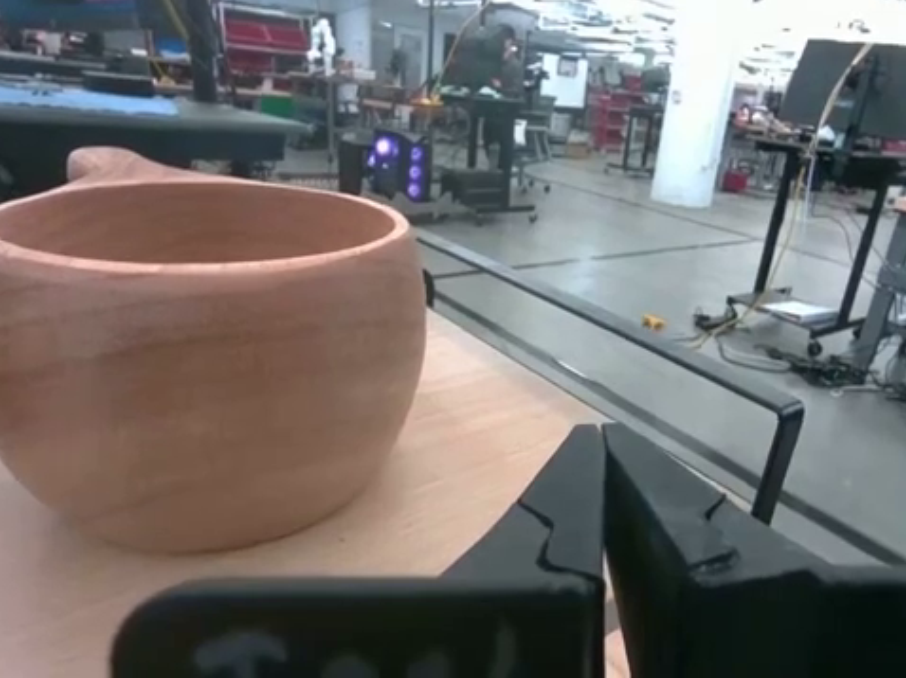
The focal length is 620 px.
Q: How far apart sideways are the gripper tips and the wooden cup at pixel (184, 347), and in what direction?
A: left 0.068 m
